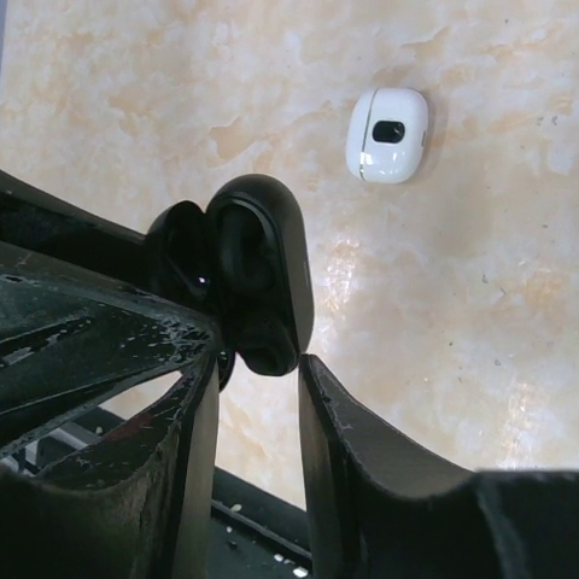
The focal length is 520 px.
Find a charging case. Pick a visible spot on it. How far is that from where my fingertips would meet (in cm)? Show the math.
Where the fingertips would meet: at (259, 365), depth ≈ 14.9 cm
Charging case: at (387, 129), depth ≈ 29.1 cm
Forward = object depth - fingertip depth = 29.1 - 14.9 = 14.2 cm
Right of the fingertips ≈ 6.8 cm
Down from the fingertips ≈ -11.2 cm
Distance = √(forward² + right² + down²) = √(14.2² + 6.8² + (-11.2)²) = 19.3 cm
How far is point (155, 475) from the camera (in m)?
0.068
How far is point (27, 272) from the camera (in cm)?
11.9
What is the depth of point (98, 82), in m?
0.461
